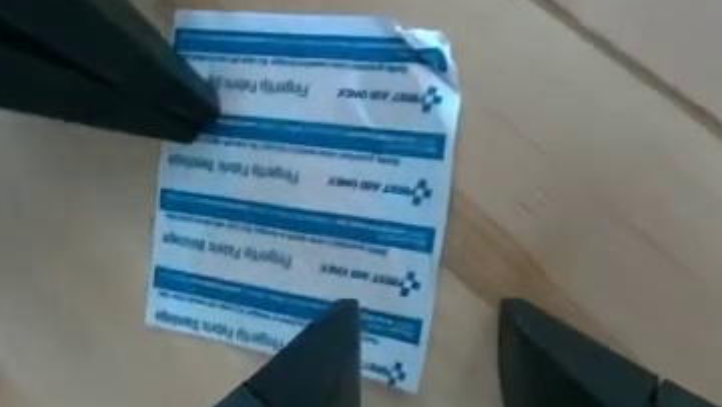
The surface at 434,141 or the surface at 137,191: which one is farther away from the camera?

the surface at 137,191

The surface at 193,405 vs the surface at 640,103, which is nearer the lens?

the surface at 640,103

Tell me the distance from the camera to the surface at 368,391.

116 mm

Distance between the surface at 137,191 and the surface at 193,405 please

44 mm

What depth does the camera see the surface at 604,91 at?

100 mm

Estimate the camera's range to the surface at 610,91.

100 mm

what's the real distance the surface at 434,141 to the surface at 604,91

28 mm

